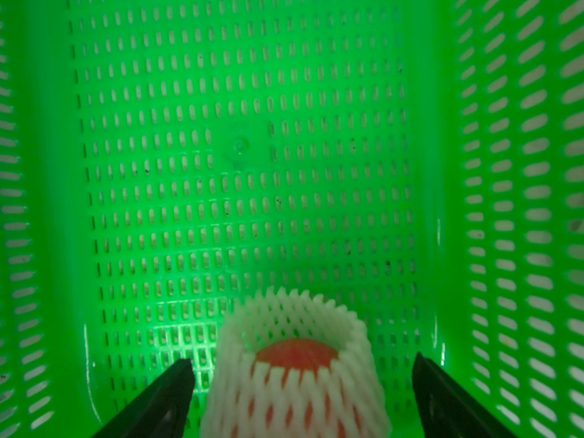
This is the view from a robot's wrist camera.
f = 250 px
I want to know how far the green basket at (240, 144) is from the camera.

14.2 cm

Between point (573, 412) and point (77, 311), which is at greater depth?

point (77, 311)

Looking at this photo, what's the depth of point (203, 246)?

14.4 cm

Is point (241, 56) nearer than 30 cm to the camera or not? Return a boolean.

true

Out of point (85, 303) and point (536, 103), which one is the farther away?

point (85, 303)

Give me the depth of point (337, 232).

13.9 cm

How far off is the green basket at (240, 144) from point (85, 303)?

12.6 cm

